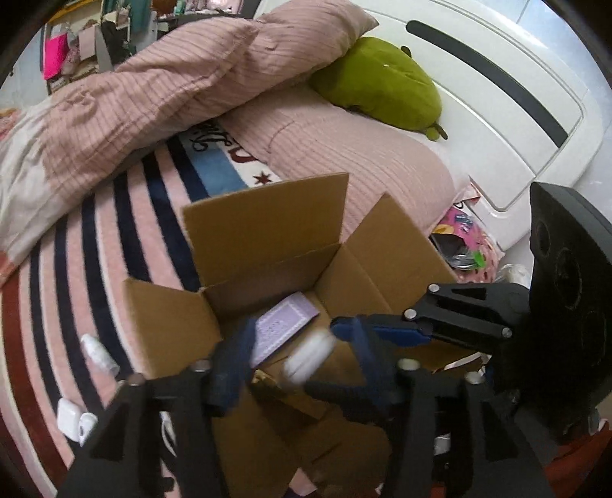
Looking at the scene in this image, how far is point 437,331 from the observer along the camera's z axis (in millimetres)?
118

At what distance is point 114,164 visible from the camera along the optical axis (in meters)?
0.269

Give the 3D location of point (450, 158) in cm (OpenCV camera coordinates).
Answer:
(33.5, -23.2, 43.0)

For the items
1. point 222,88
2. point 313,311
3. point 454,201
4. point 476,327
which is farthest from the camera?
point 454,201

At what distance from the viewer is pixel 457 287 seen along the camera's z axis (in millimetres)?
132

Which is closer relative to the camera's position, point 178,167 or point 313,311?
point 313,311

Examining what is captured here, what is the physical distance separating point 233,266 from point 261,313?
116mm

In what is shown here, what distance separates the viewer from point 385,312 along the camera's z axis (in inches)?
7.98

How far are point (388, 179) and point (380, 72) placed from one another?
29.3 cm

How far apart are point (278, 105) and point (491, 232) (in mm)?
616

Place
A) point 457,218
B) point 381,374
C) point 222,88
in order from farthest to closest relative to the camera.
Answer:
point 457,218 > point 222,88 > point 381,374

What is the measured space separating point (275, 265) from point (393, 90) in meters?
0.467

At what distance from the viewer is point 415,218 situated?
1.084ft

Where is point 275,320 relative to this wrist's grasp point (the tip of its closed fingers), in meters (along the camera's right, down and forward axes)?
(-0.031, 0.031, 0.118)

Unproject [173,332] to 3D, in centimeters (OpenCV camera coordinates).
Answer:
(-7.4, 4.1, 11.2)

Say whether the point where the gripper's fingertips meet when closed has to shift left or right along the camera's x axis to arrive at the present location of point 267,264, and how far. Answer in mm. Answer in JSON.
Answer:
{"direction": "left", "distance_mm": 30}

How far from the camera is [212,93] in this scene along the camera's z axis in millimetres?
329

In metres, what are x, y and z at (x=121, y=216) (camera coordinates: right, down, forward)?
(-0.295, -0.068, 0.287)

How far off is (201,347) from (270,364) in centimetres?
13.2

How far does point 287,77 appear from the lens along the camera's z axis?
36.5 centimetres

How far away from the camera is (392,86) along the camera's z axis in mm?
380

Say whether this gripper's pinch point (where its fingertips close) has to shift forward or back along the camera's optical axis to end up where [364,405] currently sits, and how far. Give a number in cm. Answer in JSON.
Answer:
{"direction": "back", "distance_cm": 4.0}

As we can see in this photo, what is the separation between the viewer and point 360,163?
0.347m

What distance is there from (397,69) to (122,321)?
0.680 m

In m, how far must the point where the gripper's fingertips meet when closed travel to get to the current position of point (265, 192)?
0.086

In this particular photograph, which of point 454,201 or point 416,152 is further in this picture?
point 454,201

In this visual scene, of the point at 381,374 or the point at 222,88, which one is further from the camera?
the point at 222,88
